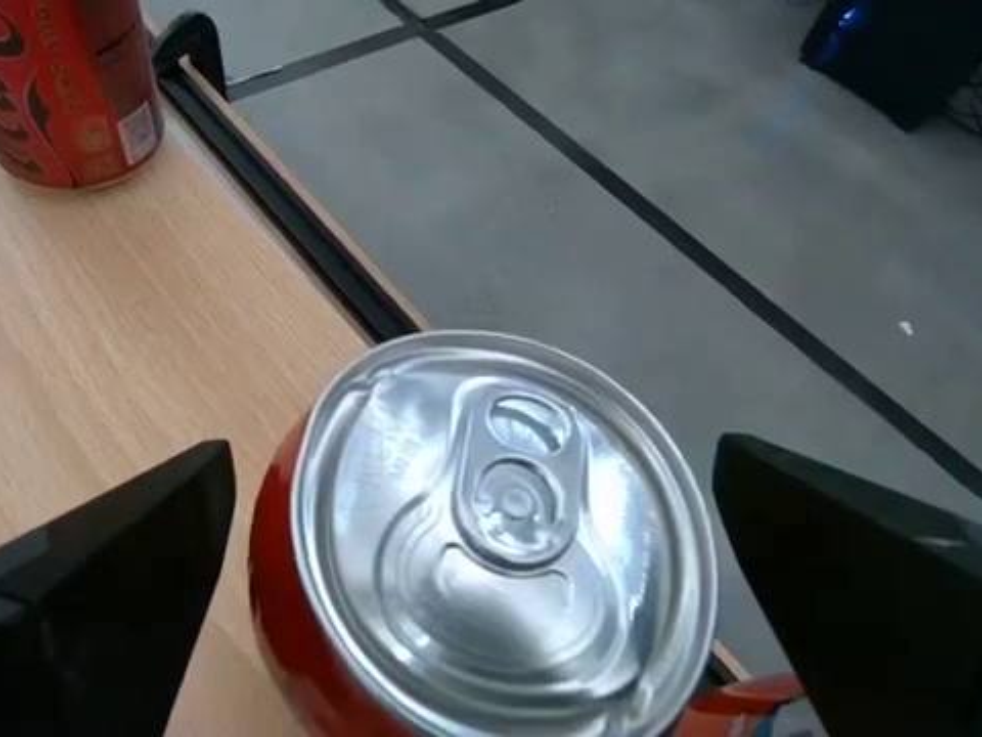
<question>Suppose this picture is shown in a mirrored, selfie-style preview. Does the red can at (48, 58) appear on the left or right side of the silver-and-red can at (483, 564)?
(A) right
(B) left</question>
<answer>A</answer>
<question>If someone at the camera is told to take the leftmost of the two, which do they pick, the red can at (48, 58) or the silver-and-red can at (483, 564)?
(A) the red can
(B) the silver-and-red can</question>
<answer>A</answer>
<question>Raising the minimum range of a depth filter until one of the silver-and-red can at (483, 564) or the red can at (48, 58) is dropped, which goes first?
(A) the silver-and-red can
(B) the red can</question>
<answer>A</answer>
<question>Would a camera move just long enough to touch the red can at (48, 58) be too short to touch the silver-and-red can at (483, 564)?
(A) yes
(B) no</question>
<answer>B</answer>
